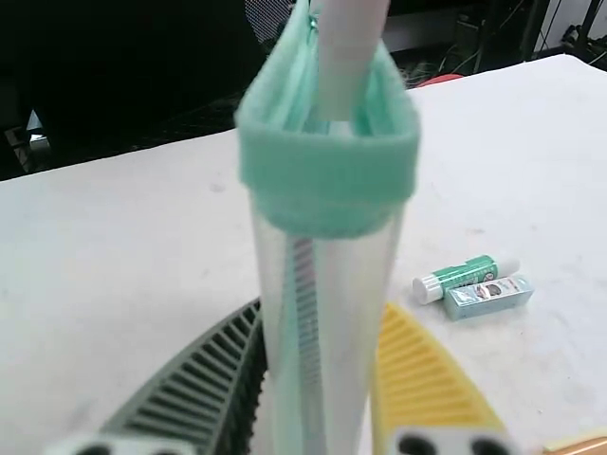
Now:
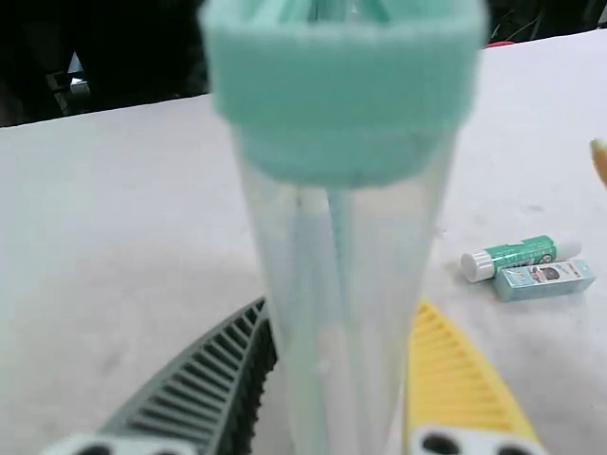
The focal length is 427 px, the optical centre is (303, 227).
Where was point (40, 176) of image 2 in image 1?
[2, 235]
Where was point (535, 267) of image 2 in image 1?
[479, 285]
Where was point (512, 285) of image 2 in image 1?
[459, 304]
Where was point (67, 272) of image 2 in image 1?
[33, 328]
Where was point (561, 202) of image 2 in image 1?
[501, 223]
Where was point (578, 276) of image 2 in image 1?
[517, 290]
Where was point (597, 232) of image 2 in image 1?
[534, 249]
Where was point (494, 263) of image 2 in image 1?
[441, 284]
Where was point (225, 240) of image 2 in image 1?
[189, 283]
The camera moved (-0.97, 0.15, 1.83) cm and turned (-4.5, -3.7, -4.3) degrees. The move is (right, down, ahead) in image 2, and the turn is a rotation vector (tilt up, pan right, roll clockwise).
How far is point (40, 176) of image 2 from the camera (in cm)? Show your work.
In image 1: (2, 235)
Lens distortion: small
Corrected for the turn = (2, 235) rotated by (4.5, 3.7, 4.3) degrees = (42, 181)
Disparity in y = 181 − 176 = 5 px, too small to triangulate
Depth by eye ≈ 37.6 cm
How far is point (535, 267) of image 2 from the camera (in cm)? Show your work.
In image 1: (479, 285)
Lens distortion: small
Corrected for the turn = (479, 285) rotated by (4.5, 3.7, 4.3) degrees = (507, 267)
Disparity in x = 507 − 535 = -28 px
Pixels from centre = 507 − 303 = 204 px
Depth = (focal length × move right − pixels from centre × move ahead) / disparity = (427 × (-0.97) − 204 × 1.83) / (-28) = (-414.19 − 373.32) / (-28) = -787.51 / (-28) = 28.1 cm
